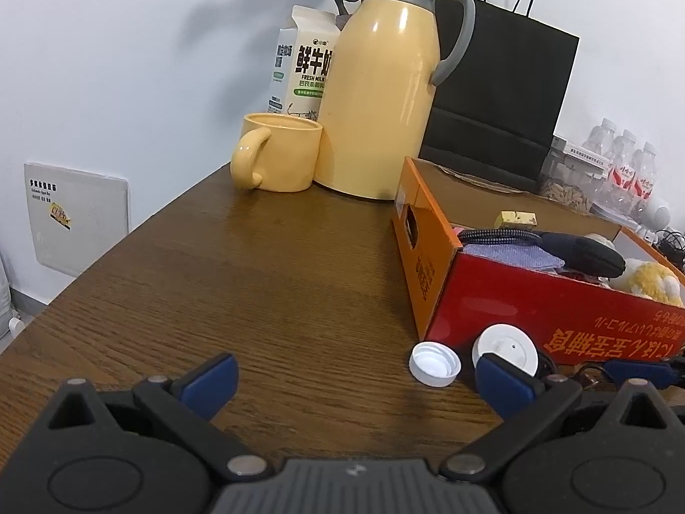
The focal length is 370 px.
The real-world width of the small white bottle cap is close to 1.2 inches.
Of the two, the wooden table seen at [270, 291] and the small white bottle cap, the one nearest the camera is the small white bottle cap.
